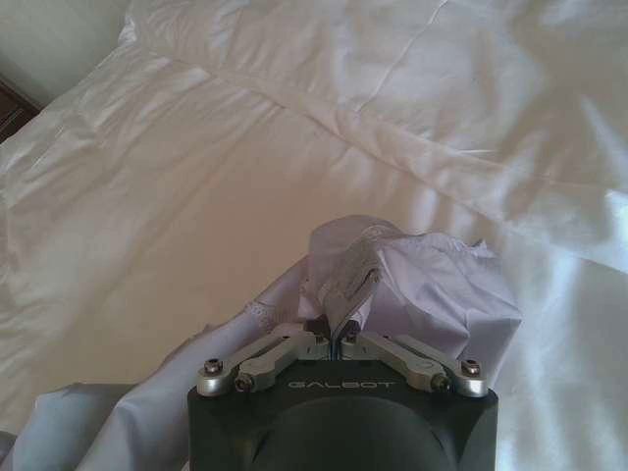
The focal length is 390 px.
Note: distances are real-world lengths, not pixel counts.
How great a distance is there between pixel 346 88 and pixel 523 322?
1.007 feet

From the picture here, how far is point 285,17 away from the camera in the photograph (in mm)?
573

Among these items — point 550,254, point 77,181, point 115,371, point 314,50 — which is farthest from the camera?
point 77,181

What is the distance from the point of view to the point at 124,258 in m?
0.540

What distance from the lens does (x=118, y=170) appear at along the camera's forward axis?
706 millimetres

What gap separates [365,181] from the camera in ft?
1.281

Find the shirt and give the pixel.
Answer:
[412,285]

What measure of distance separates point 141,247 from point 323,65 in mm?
341

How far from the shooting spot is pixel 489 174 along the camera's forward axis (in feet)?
0.989

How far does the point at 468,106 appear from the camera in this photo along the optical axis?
0.343m

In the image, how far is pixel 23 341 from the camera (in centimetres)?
55.5

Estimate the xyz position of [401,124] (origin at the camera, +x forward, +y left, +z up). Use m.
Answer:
(0.375, -0.090, 0.112)

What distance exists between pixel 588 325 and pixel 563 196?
0.086 metres

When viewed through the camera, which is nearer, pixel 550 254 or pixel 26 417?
pixel 550 254

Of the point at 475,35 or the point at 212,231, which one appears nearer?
the point at 475,35

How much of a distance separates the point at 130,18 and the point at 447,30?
134.9cm

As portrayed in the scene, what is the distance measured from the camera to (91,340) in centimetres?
47.8

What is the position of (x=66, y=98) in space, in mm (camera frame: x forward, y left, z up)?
(1322, 845, 486)
